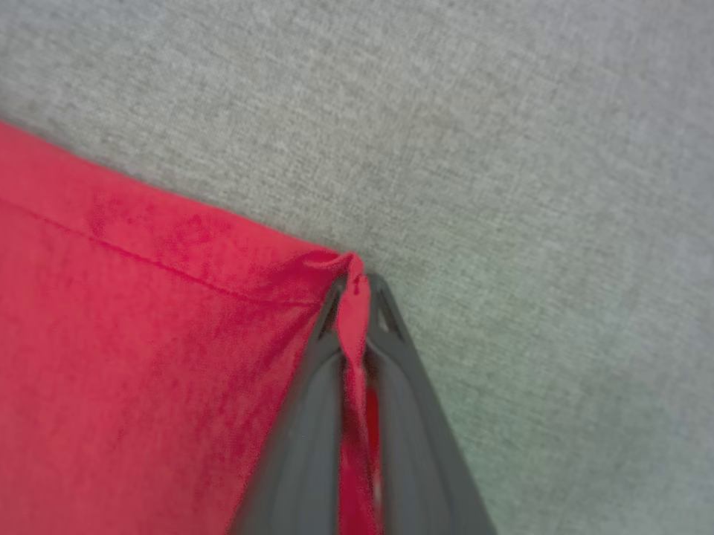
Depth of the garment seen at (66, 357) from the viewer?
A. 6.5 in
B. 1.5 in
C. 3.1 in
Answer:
C.
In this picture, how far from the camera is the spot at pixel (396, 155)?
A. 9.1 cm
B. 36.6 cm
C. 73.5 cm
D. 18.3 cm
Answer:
A.
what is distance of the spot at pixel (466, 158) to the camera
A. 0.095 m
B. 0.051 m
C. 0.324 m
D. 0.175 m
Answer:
A.
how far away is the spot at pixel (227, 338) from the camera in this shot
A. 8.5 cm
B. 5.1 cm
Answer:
A.
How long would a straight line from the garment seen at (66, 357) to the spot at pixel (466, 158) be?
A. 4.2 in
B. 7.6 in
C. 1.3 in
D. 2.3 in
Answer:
A.
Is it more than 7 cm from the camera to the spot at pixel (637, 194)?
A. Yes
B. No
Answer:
A.
